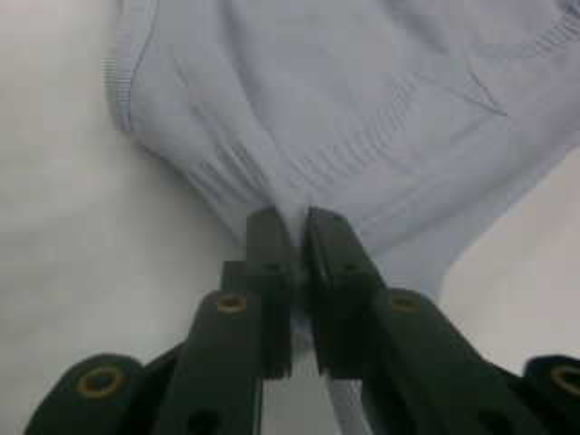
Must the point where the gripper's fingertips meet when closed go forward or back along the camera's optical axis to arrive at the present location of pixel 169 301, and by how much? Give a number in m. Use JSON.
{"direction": "forward", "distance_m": 0.025}

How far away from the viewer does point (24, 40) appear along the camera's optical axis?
5.84 inches

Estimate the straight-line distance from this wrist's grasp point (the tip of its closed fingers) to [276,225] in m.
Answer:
0.018

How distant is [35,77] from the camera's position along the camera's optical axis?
0.145 meters

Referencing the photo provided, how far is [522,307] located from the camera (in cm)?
20.7

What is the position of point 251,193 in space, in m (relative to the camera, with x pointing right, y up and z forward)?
(-0.012, 0.007, 0.117)

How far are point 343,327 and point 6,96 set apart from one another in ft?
0.485

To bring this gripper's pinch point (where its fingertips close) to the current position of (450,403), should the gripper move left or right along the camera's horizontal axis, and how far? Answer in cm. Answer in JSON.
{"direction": "right", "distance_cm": 2.1}

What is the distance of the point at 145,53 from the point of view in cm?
11.7

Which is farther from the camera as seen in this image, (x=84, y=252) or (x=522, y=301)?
(x=522, y=301)

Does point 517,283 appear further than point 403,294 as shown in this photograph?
Yes

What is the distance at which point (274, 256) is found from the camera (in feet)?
0.277

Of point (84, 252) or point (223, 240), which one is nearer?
point (84, 252)

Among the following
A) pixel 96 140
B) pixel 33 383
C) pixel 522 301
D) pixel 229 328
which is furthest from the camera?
pixel 522 301

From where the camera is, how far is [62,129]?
0.143 meters

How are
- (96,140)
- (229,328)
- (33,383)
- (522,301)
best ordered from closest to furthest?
(229,328) < (33,383) < (96,140) < (522,301)

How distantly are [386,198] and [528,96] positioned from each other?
0.112m

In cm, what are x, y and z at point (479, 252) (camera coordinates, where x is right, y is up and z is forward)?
(9.5, -1.8, 20.8)

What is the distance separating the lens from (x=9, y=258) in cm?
12.2

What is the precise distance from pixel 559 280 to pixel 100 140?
24.0 centimetres

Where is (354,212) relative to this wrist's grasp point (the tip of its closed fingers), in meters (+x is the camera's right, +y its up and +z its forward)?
(0.024, 0.009, 0.032)

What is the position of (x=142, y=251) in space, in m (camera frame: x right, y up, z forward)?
(-0.055, -0.012, 0.141)

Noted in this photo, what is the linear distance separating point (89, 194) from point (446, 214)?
14.9 centimetres

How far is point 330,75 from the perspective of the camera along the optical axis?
0.177 metres

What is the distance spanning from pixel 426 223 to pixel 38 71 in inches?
6.70

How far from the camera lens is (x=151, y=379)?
6.0cm

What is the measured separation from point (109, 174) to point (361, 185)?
0.097 meters
